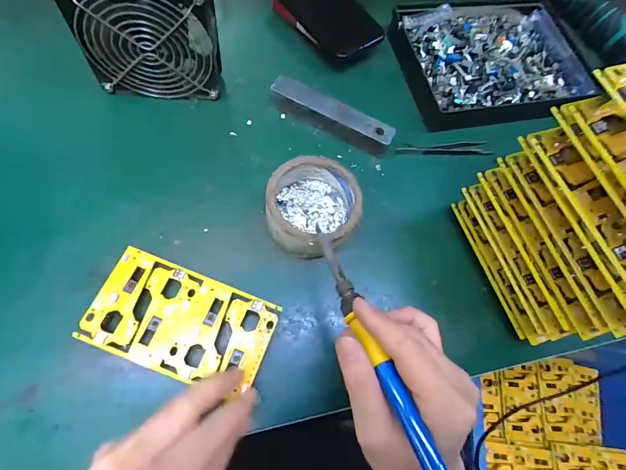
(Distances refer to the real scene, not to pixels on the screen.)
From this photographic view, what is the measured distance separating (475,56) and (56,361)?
52.3 centimetres

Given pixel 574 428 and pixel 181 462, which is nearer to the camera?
pixel 181 462

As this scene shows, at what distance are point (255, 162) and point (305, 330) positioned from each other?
0.177 metres

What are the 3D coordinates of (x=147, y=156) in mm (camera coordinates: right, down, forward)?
(-165, -78, 352)

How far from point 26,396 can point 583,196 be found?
420mm

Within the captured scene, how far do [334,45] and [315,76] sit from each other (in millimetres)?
50

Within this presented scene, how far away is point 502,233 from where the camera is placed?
310mm

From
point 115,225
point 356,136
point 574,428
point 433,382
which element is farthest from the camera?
point 574,428

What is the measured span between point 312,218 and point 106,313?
0.623 feet

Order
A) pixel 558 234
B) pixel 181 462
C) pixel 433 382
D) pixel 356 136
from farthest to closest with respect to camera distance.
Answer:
pixel 356 136
pixel 558 234
pixel 433 382
pixel 181 462

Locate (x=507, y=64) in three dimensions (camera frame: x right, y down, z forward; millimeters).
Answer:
(234, -205, 425)

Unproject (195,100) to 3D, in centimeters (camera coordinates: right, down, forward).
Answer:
(-12.7, -14.6, 38.1)

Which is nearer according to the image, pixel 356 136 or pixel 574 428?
pixel 356 136

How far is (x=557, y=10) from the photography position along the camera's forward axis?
0.493 meters

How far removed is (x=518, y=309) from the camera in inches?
12.42

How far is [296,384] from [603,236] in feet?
0.801

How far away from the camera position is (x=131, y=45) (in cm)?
31.8

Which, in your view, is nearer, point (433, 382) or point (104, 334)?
point (433, 382)

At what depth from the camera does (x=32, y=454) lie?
9.86 inches

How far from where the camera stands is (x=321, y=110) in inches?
14.67

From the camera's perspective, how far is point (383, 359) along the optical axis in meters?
0.228

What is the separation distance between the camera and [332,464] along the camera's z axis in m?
0.304

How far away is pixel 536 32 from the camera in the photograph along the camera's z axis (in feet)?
1.543
